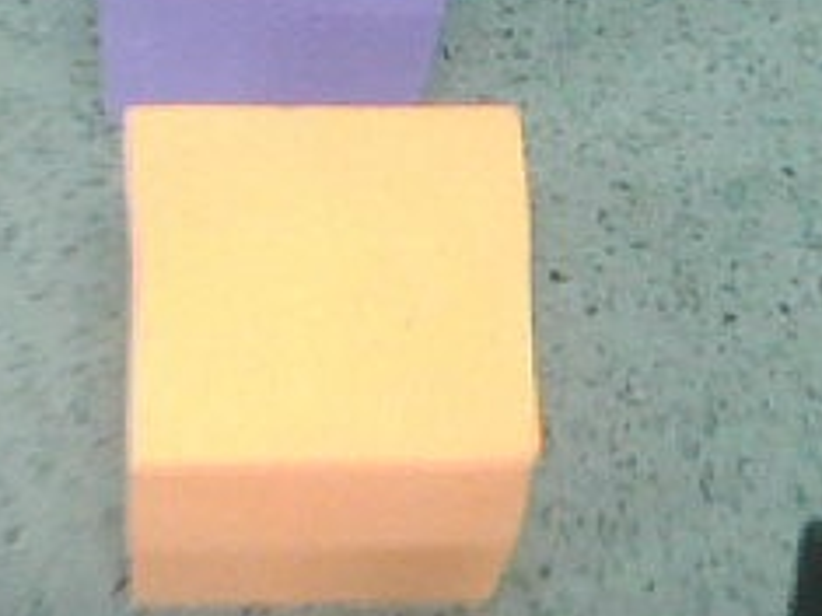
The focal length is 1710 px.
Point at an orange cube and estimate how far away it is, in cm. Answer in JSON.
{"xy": [334, 400], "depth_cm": 23.5}
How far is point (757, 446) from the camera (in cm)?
29.9
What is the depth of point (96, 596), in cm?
28.5
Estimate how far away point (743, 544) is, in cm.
29.1
